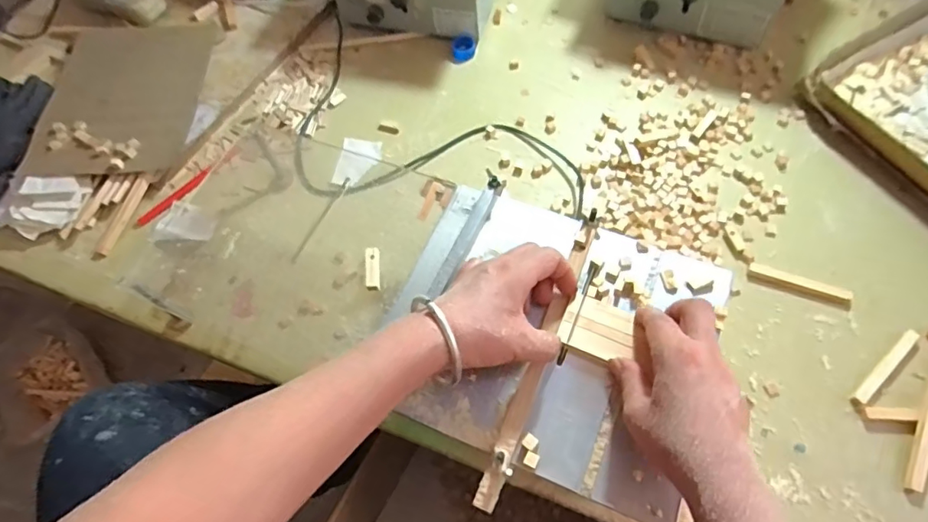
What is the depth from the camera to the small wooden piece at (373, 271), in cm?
49.4
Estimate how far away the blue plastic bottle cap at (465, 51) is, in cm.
76.4
